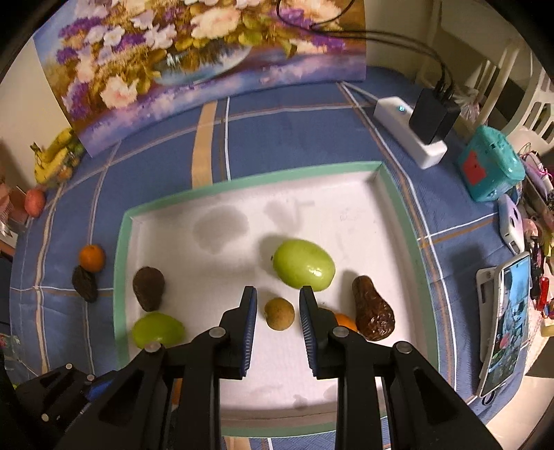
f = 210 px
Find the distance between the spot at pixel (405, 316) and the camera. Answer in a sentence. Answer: Seen from the camera, the spot at pixel (405, 316) lies at a depth of 6.2 in.
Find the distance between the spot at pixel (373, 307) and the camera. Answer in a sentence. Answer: Seen from the camera, the spot at pixel (373, 307) lies at a depth of 5.6 in.
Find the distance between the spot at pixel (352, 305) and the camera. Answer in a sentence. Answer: Seen from the camera, the spot at pixel (352, 305) lies at a depth of 6.7 in.
